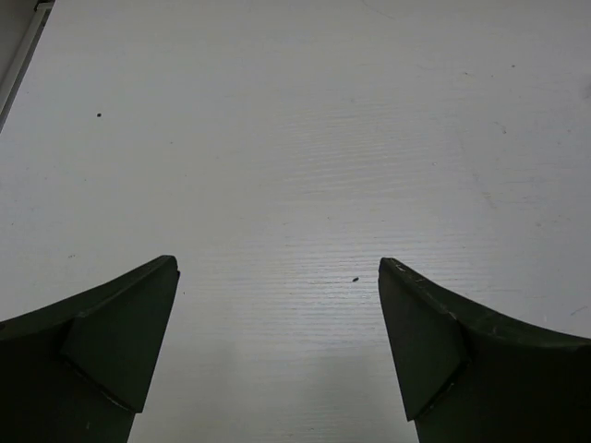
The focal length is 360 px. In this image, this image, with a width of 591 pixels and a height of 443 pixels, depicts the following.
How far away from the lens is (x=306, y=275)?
223 mm

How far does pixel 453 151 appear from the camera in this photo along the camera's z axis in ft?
0.825

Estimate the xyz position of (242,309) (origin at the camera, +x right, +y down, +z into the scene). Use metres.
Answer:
(-0.028, 0.051, 0.217)

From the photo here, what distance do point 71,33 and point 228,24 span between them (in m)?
0.156

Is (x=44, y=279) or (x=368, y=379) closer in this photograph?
(x=368, y=379)

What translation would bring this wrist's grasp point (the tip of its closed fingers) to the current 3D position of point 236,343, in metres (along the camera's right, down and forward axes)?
(-0.024, 0.052, 0.059)

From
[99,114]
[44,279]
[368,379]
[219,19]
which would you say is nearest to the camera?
[368,379]

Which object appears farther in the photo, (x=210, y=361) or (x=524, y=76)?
(x=524, y=76)

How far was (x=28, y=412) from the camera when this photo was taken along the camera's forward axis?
69 mm

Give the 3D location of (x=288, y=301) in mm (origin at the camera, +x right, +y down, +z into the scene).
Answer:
(0, 46, 217)

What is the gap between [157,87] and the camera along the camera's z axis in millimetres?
305

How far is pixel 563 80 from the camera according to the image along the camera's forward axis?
0.883 ft

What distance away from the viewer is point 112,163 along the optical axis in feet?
0.900

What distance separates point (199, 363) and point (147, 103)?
0.212 m

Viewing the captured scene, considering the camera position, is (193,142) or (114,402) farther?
(193,142)

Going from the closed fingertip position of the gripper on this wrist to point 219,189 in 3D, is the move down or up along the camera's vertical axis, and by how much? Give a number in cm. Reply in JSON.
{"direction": "up", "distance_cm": 4.2}

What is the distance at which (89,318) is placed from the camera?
0.287ft

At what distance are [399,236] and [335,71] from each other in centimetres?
15.1

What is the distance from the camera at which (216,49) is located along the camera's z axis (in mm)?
319

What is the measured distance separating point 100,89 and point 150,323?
0.266 metres

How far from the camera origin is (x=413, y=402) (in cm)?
10.7

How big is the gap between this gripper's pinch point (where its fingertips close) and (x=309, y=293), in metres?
0.075

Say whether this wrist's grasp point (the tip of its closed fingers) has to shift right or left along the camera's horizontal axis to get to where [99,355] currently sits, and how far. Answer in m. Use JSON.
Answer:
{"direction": "left", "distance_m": 0.043}

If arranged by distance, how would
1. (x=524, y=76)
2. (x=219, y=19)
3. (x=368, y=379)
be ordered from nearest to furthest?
(x=368, y=379) → (x=524, y=76) → (x=219, y=19)

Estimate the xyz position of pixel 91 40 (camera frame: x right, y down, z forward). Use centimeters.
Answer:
(-18.7, -17.6, 34.1)

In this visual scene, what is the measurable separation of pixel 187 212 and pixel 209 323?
0.258ft

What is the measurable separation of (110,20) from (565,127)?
405 mm
